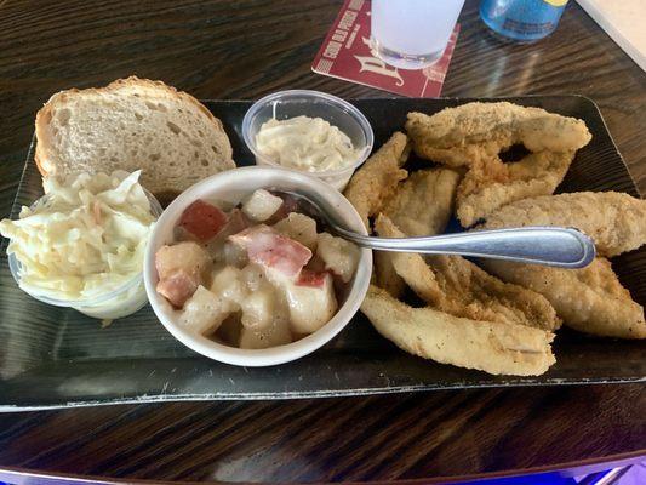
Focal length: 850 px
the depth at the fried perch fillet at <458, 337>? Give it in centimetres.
40.1cm
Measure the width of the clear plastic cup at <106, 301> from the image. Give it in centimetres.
6.7cm
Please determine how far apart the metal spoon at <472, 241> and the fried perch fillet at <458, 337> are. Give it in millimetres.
47mm
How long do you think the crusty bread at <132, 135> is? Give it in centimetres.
10.9cm
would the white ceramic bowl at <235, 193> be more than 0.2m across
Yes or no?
no
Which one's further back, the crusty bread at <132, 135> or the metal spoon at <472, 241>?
the crusty bread
